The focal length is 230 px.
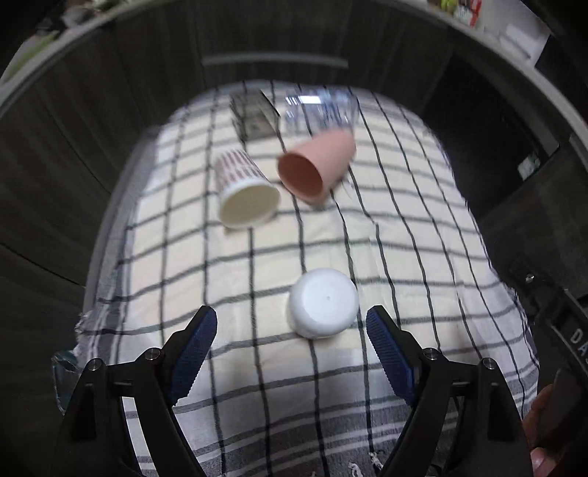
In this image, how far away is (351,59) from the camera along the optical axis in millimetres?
639

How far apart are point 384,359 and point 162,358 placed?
93mm

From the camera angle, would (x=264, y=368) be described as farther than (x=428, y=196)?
No

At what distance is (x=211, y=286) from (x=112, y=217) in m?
0.885

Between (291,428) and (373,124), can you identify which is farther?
(373,124)

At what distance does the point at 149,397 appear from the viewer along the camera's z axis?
4.8cm

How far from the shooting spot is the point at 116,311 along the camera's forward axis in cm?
21.3

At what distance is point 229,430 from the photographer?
0.170m

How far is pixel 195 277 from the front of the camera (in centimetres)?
25.1

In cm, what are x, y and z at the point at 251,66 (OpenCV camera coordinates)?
(-15.9, -73.9, 67.8)

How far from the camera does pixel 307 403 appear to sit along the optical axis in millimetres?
204

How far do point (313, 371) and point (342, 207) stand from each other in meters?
0.213

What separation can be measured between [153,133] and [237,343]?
123.9cm

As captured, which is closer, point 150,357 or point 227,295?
point 150,357

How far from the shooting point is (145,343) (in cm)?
21.2

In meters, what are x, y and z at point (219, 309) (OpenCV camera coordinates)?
(-0.080, 0.067, 0.239)

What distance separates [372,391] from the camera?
21.2 centimetres

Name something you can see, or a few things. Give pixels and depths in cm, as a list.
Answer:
- bottle (319,110): 31.7 cm
- checked cloth (404,235): 29.5 cm
- upturned cup (323,307): 18.3 cm
